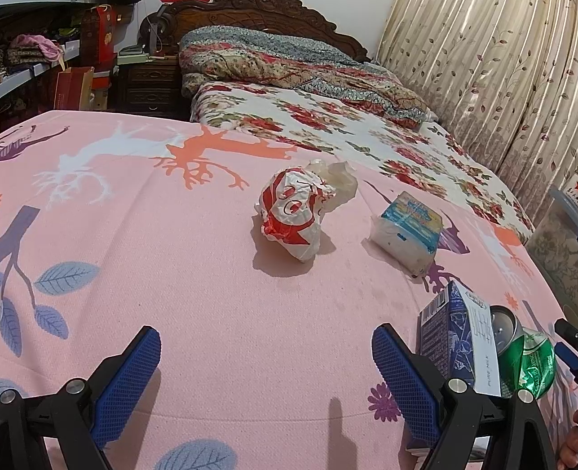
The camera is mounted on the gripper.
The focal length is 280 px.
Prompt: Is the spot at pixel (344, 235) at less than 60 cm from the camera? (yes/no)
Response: yes

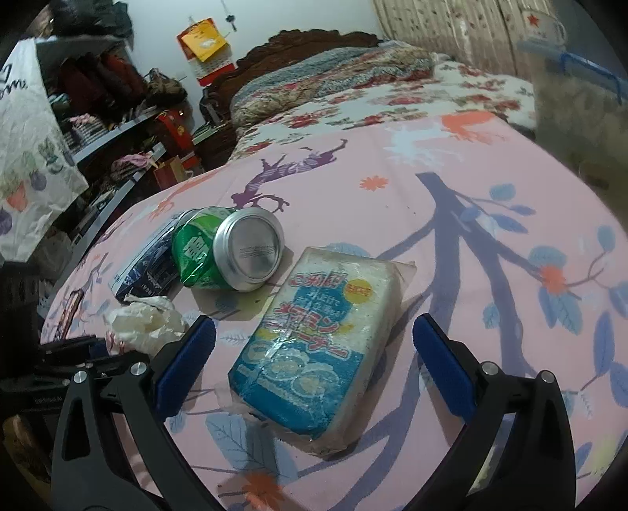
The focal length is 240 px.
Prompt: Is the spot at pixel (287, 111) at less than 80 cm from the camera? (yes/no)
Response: no

